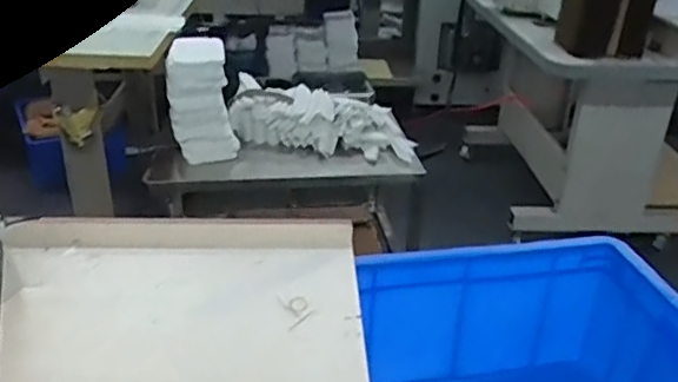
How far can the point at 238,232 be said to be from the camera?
2.336 ft

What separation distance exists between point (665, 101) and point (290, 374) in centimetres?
188.3

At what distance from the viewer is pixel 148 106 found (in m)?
2.85

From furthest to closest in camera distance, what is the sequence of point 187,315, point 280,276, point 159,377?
point 280,276, point 187,315, point 159,377

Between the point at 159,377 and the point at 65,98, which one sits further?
the point at 65,98

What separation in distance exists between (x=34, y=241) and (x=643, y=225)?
207.2 centimetres

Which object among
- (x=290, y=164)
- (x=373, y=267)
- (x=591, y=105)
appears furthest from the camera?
(x=591, y=105)

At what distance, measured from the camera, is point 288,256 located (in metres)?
0.69

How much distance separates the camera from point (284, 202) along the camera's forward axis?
2.49m

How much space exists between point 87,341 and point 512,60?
2.43m

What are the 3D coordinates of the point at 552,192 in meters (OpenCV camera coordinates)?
(0.748, 0.006, 2.314)

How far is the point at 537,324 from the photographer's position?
848 mm

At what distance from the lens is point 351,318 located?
1.968 ft

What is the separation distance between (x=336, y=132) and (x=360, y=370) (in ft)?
4.25

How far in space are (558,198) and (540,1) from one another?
0.70 metres

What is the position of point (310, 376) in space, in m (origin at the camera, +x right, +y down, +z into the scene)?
(-0.023, 0.150, 0.533)

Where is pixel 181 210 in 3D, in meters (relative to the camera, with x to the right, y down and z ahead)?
(-0.513, 0.063, 2.157)

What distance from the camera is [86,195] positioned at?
213.2 centimetres

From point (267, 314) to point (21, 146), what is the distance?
2.36 metres

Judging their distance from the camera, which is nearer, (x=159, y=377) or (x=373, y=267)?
(x=159, y=377)

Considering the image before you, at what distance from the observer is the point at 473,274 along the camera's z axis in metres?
0.79

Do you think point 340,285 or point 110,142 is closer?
point 340,285

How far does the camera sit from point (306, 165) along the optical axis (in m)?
1.85
